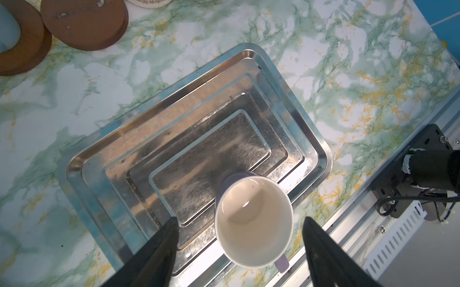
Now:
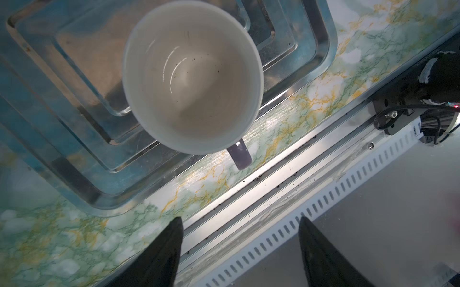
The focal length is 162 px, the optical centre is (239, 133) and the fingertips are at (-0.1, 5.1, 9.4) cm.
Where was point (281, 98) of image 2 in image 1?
[299, 199]
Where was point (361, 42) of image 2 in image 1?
[350, 149]
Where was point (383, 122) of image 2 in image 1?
[386, 208]
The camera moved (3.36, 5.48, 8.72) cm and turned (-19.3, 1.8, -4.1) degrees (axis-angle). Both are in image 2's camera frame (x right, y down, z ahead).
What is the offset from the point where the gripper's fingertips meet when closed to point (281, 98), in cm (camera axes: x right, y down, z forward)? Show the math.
Same point in image 1: (299, 199)
Lens distortion: small, but non-square pixels can throw off triangulation
Depth by eye ≈ 20.0 cm
Right of the camera ≈ 5.1 cm
Down from the camera ≈ -4.0 cm
Offset = (right, down, depth) - fingertips = (5.1, -4.0, 20.0) - (-0.1, 5.1, 9.4) = (5.2, -9.1, 10.6) cm
Would closing now pinch that exact spot? no
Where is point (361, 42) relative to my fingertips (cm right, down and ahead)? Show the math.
Same point in image 1: (350, 149)
Lens distortion: small, but non-square pixels can throw off triangulation
Depth by eye ≈ 21.5 cm
Right of the camera ≈ 16.2 cm
Down from the camera ≈ -11.3 cm
Offset = (right, down, depth) - fingertips = (16.2, -11.3, 21.5) - (-0.1, 5.1, 9.4) = (16.3, -16.4, 12.1) cm
Would closing now pinch that exact spot? no
